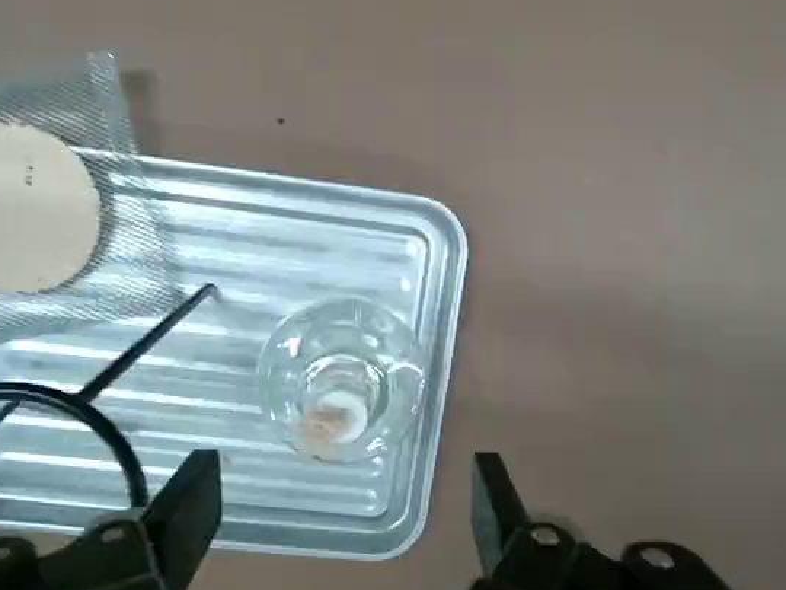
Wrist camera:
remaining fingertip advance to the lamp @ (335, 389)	67 millimetres.
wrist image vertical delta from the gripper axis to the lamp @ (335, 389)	Up: 2 millimetres.
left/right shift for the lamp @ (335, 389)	Left: 10 millimetres.
